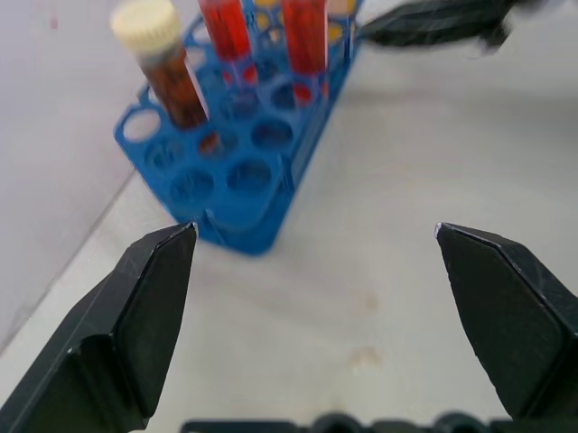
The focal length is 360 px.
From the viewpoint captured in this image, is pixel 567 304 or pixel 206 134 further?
pixel 206 134

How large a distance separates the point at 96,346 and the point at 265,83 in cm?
23.6

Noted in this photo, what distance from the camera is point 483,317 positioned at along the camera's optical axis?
83 mm

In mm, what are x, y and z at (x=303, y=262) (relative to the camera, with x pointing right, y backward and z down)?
(10, -239, 30)

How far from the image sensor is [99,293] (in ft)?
0.219

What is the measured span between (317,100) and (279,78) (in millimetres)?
34

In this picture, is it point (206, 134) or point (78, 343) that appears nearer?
point (78, 343)

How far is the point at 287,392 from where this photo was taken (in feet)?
0.666

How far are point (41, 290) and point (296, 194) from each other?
204mm

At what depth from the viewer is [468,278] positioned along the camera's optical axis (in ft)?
0.292

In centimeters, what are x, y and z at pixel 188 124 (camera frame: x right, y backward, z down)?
(-6.9, -24.4, -6.4)

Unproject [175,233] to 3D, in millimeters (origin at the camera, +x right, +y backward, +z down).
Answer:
(-28, -89, 4)

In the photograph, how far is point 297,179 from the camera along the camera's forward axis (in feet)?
0.851

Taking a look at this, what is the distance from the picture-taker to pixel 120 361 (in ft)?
0.201

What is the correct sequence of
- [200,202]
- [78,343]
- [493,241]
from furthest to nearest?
1. [200,202]
2. [493,241]
3. [78,343]

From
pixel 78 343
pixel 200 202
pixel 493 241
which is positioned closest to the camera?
pixel 78 343

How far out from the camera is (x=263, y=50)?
0.274 meters

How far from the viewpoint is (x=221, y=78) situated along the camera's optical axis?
0.271 meters

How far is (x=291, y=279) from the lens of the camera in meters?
0.235

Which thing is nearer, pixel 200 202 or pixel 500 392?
pixel 500 392

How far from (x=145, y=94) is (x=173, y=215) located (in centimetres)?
8.8

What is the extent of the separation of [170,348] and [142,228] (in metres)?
0.213

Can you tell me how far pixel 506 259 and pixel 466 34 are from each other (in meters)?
0.217
